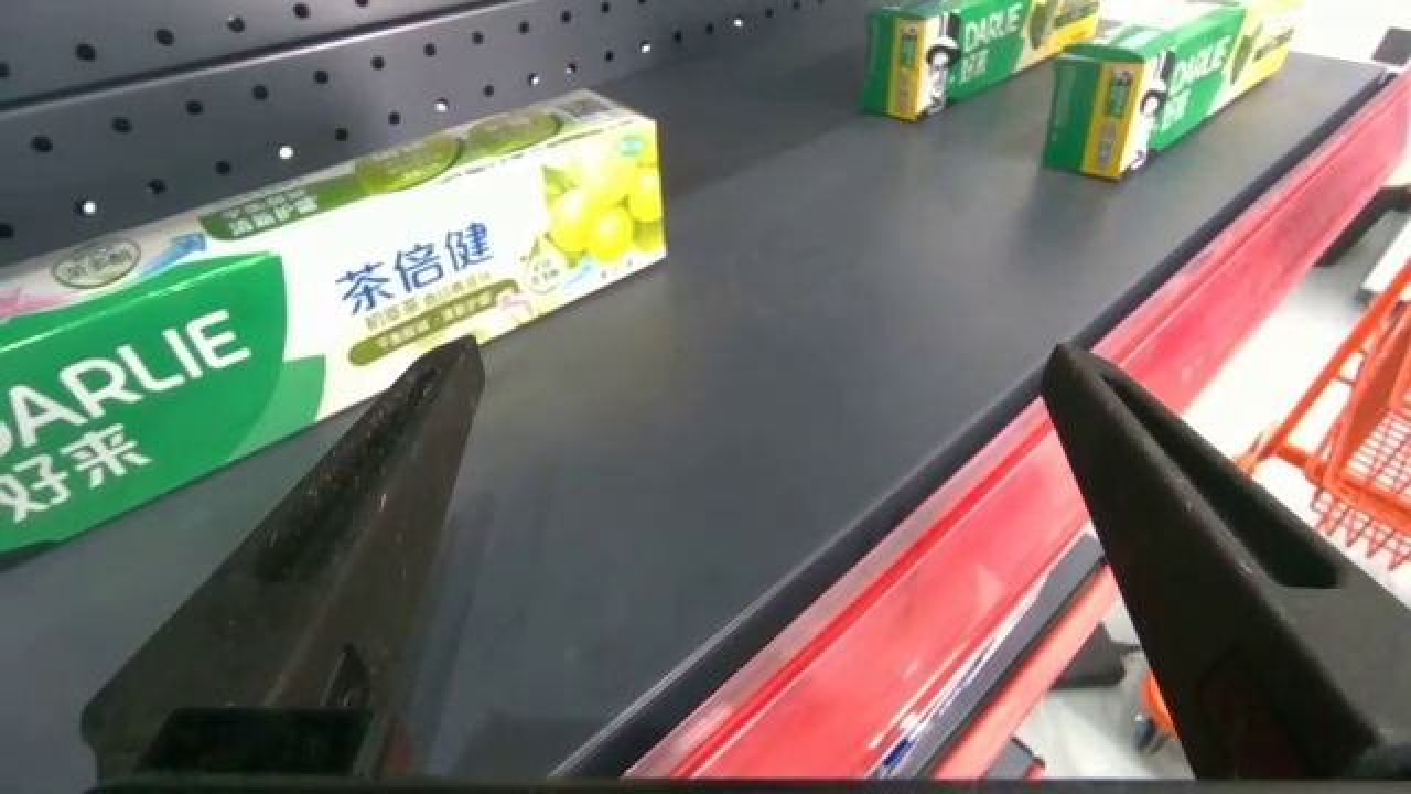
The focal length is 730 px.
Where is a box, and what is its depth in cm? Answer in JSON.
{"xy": [208, 329], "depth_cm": 17.9}
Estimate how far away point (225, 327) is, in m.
0.181
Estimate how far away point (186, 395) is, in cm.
18.3
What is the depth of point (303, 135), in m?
0.314
